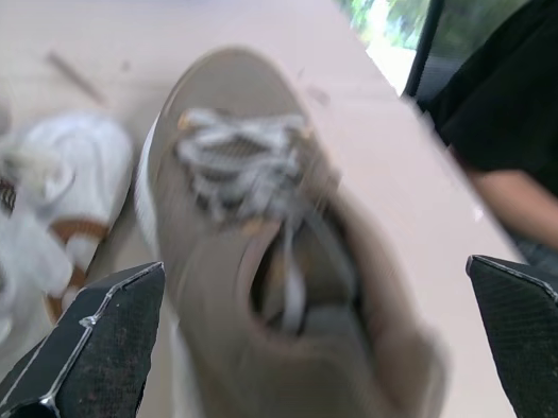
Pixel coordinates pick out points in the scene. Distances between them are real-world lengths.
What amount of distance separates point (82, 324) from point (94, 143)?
0.16m

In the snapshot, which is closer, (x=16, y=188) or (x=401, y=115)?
(x=16, y=188)

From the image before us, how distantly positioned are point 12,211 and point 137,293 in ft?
0.35

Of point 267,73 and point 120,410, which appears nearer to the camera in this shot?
point 120,410

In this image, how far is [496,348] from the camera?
8.8 centimetres

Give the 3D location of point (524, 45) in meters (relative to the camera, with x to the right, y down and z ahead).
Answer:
(0.308, -0.206, 0.524)

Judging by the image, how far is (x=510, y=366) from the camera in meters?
0.08

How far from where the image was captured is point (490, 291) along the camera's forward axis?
0.09 metres

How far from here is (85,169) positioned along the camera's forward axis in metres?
0.20

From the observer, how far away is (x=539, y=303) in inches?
2.87

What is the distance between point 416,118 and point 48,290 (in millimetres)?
309

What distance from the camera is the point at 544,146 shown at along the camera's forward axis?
21.33 inches

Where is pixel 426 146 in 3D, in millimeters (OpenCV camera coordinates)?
(118, -49, 335)

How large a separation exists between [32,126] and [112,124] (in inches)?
1.51

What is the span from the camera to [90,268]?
0.18 m

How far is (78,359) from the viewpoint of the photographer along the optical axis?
0.06m

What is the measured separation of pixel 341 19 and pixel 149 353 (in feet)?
1.40

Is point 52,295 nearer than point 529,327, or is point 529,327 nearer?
point 529,327

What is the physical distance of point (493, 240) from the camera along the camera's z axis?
276mm

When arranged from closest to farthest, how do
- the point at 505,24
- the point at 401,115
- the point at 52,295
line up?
the point at 52,295, the point at 401,115, the point at 505,24

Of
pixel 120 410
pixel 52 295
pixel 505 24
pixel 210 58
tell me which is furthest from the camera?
pixel 505 24

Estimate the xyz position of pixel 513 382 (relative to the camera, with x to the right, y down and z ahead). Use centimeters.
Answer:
(4.7, 3.5, 8.1)

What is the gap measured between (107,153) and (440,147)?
0.26 m
